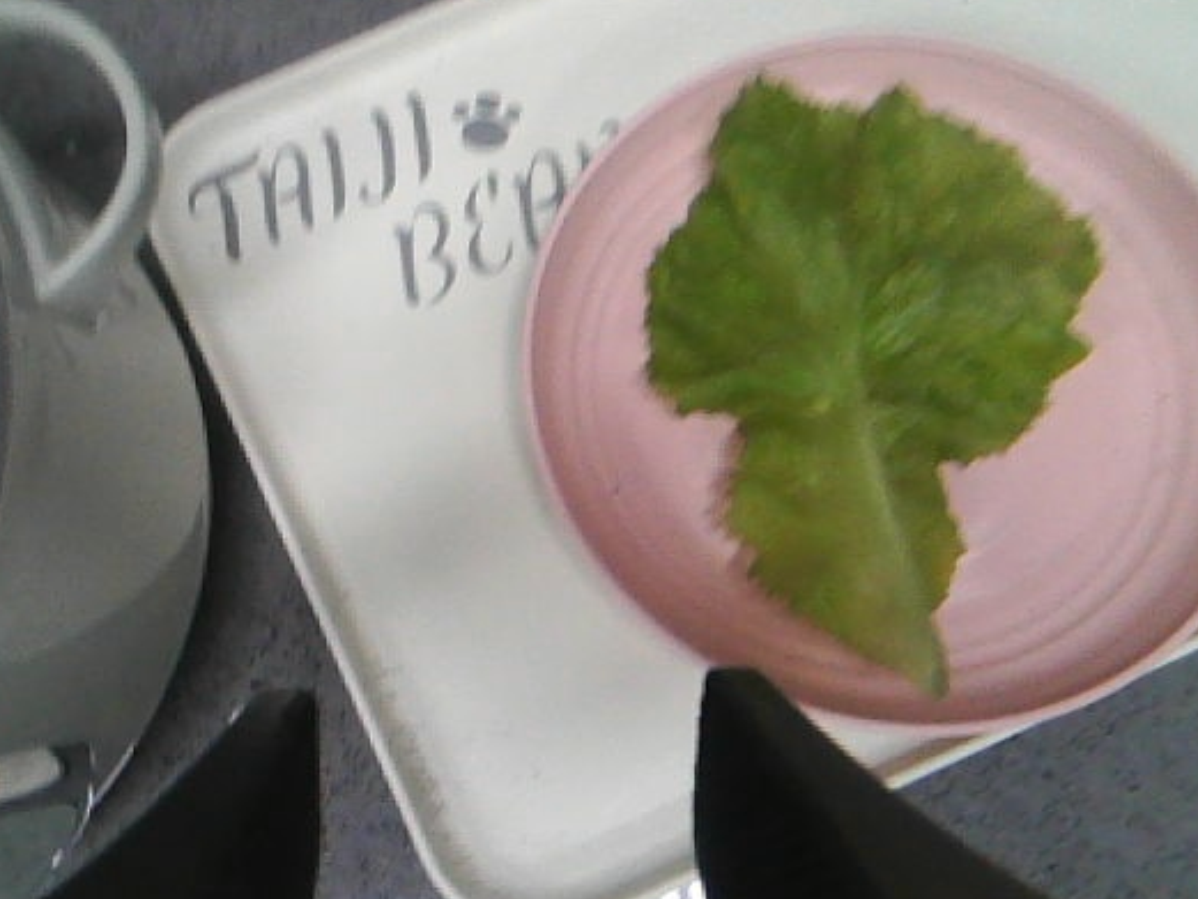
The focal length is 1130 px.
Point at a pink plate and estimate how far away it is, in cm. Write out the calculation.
Position in the image: (1107, 529)
Edge pixels: (894, 40), (894, 720)
Apparent size = 720 - 40 = 680 px
Real size ≈ 20.4 cm
Depth = focal length · real size / apparent size = 1130 · 20.4 / 680 = 33.9 cm
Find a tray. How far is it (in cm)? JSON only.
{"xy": [359, 201], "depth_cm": 35.1}
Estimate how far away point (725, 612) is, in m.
0.313
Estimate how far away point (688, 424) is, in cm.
33.2
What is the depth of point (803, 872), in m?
0.087
